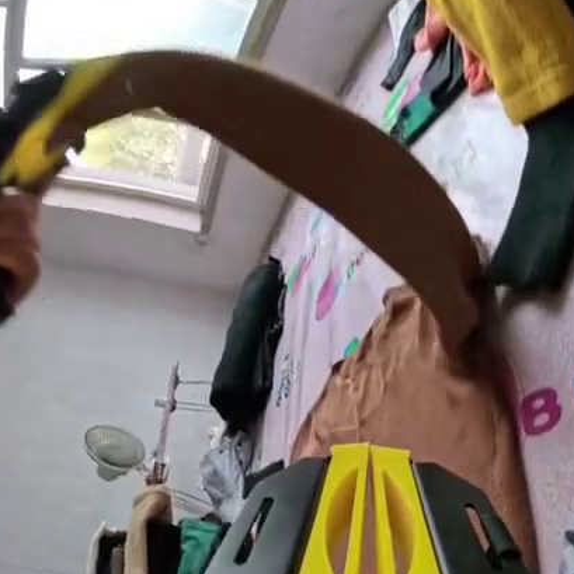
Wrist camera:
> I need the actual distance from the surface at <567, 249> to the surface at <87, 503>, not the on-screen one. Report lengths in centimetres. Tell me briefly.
Straight-line distance, the surface at <567, 249> to the surface at <87, 503>: 293.5 cm.
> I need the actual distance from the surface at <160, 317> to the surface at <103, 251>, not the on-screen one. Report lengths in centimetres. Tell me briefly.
Straight-line distance, the surface at <160, 317> to the surface at <103, 251>: 77.5 cm.
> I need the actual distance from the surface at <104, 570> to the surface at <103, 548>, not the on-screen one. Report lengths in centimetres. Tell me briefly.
Straight-line distance, the surface at <104, 570> to the surface at <103, 548>: 8.3 cm.
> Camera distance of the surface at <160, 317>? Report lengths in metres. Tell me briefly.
Seen from the camera, the surface at <160, 317> lies at a depth of 3.317 m.
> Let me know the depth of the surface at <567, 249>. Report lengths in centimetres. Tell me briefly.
Seen from the camera, the surface at <567, 249> lies at a depth of 34.2 cm.
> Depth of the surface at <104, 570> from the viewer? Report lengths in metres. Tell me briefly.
In this image, the depth of the surface at <104, 570> is roughly 1.070 m.
